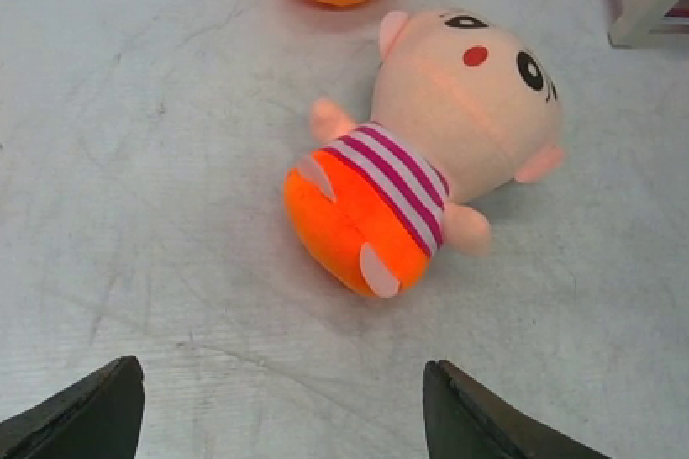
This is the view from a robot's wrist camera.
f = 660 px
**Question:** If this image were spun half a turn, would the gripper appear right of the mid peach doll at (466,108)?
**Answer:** Yes.

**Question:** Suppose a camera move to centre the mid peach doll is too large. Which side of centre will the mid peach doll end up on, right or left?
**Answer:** Left.

